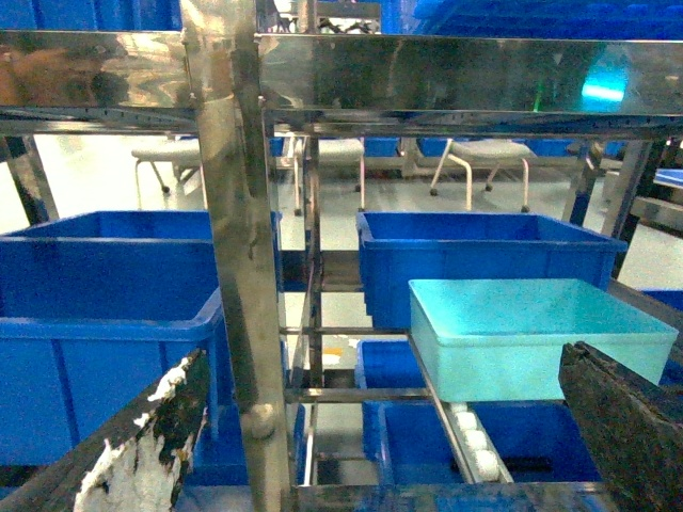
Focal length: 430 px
Sideways distance, fingertips to the upright post near [240, 277] (mm)?
Left: 76 millimetres.
How far in front of the end effector tip, along its axis, is the upright post near [240, 277] (mm)?
157 millimetres.
